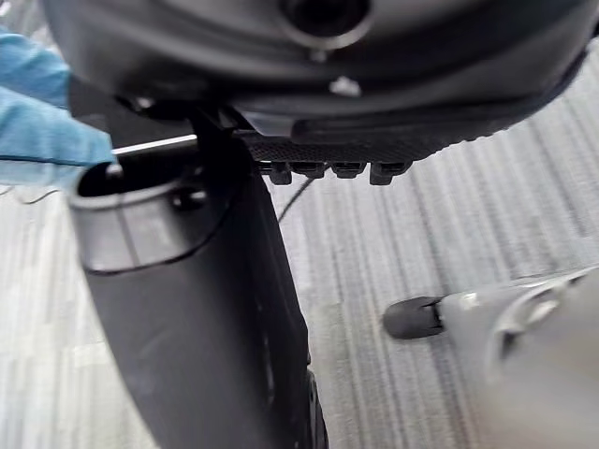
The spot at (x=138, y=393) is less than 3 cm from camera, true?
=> nope
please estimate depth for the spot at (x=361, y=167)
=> about 10.1 cm
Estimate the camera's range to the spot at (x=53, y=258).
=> about 94.3 cm
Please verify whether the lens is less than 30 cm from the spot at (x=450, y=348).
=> nope
